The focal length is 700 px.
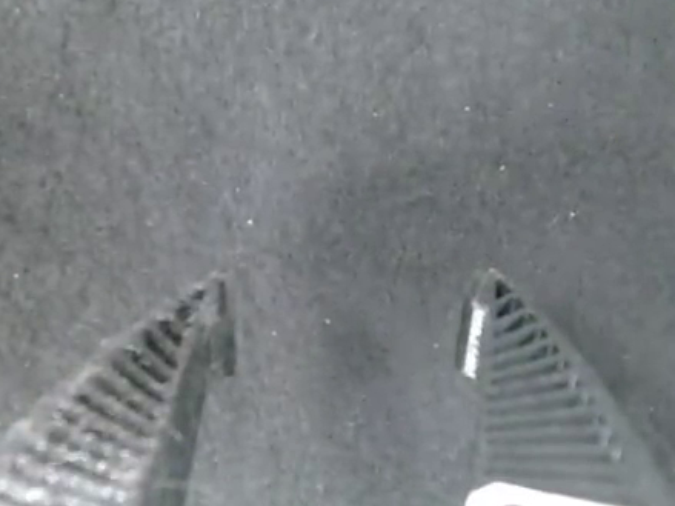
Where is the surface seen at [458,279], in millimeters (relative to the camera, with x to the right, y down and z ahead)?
(25, 5, 149)

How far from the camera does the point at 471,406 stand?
151 mm

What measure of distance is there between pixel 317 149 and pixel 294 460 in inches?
2.62

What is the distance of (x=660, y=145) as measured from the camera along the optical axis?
147 mm

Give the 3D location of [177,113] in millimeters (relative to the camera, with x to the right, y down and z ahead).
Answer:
(-34, -30, 146)

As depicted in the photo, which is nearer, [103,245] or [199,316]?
[199,316]

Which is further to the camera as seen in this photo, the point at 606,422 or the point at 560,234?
the point at 560,234

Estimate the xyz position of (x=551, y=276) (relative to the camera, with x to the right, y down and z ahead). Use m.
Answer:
(0.044, 0.005, 0.149)

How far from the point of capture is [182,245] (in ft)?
0.487

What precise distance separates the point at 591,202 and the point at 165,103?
0.301 ft

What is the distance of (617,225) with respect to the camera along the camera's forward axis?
0.488 feet

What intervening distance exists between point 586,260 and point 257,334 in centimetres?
7.0

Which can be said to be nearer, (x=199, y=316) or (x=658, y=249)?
(x=199, y=316)

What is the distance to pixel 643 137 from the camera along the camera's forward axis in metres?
0.147

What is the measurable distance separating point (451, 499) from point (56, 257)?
0.099 meters

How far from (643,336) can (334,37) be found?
8.9 cm

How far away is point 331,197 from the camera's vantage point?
0.148 m

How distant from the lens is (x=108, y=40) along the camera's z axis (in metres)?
0.145

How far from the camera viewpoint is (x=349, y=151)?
0.147 meters

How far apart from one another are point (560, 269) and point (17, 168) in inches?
4.63

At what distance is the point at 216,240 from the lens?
14.8 cm
